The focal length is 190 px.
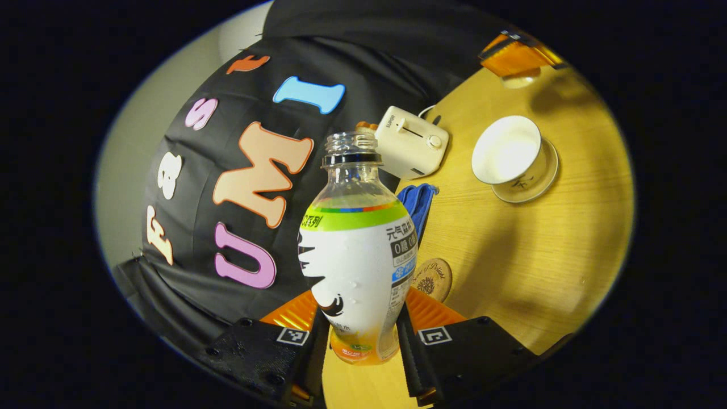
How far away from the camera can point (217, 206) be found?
67.1 centimetres

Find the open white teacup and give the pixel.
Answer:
(507, 149)

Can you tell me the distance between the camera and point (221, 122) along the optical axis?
2.136 feet

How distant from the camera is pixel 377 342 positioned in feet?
0.29

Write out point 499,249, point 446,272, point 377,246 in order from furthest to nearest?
point 446,272 > point 499,249 > point 377,246

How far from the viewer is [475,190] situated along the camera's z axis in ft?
0.89

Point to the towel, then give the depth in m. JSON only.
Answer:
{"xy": [419, 201], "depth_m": 0.429}

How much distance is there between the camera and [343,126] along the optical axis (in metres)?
0.74

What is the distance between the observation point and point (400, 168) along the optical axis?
0.52m

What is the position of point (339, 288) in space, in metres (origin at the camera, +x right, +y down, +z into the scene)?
(-0.011, 0.041, 0.073)

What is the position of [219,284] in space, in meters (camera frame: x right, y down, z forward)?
(-0.784, 0.479, 0.665)

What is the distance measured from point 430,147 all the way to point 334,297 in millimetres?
459

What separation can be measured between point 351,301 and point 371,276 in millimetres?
20

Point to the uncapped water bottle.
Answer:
(358, 255)

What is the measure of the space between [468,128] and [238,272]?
112.1 cm

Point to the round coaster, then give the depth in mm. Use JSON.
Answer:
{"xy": [433, 278], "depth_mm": 266}

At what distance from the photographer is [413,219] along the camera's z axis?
0.41m

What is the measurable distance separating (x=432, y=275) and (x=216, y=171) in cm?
99.4

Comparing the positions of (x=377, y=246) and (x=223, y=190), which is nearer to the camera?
(x=377, y=246)

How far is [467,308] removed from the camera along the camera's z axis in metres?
0.17

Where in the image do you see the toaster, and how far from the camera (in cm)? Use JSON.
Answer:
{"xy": [412, 142], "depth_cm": 42.6}

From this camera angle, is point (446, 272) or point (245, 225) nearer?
point (446, 272)
